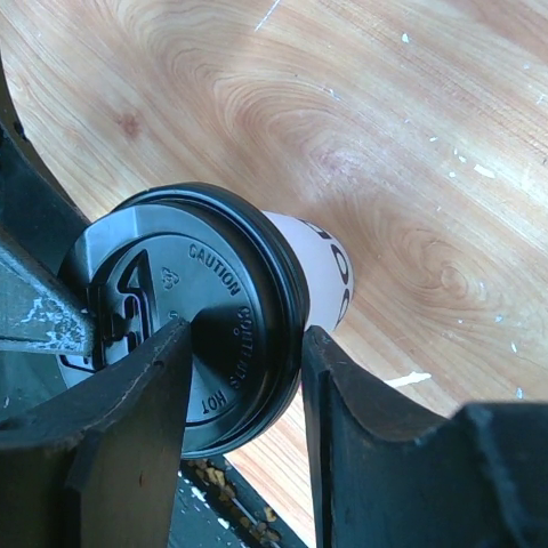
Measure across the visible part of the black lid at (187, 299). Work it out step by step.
True size ≈ 7.8 cm
Opposite edges: (121, 204), (272, 421)
Size in the image = sqrt((272 - 121)^2 + (421 - 204)^2) = 264 px
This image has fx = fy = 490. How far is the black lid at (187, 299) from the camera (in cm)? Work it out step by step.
Distance from the camera = focal length * true size / size in the image = 490 * 7.8 / 264 = 14.5 cm
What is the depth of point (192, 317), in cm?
14.5
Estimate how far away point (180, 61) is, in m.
0.27
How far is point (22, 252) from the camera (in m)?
0.15
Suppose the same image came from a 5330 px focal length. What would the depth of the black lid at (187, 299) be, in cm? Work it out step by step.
Distance from the camera = focal length * true size / size in the image = 5330 * 7.8 / 264 = 157.5 cm
